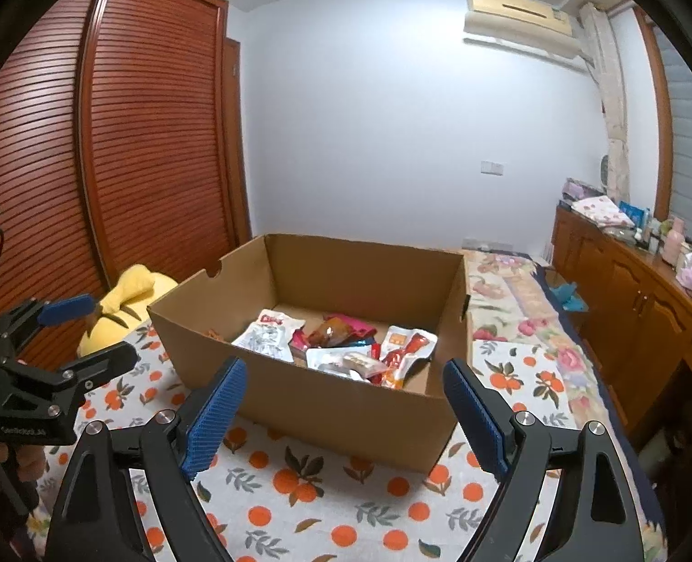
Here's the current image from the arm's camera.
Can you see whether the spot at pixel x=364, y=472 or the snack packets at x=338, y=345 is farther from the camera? The snack packets at x=338, y=345, it's more distant.
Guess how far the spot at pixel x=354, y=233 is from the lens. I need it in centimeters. The depth is 217.8 centimeters.
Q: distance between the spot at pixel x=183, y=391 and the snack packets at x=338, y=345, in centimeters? They're about 21.1 centimeters apart.
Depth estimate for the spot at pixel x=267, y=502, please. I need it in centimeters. 17.9 centimeters, roughly.
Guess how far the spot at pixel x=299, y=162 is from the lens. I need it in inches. Maybe 78.9 inches.
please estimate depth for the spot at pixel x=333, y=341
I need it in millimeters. Looks like 344 millimeters.
